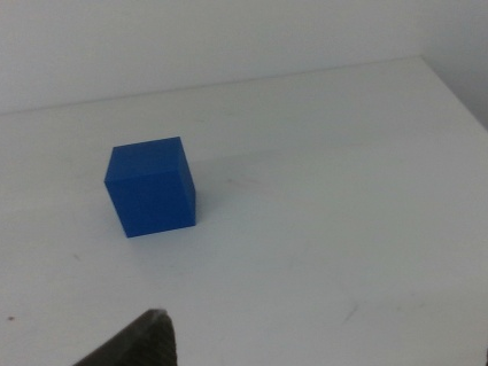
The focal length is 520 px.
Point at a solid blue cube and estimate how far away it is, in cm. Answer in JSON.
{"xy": [148, 181], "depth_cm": 36.1}
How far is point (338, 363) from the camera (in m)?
0.28
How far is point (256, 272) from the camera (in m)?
0.34
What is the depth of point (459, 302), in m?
0.30
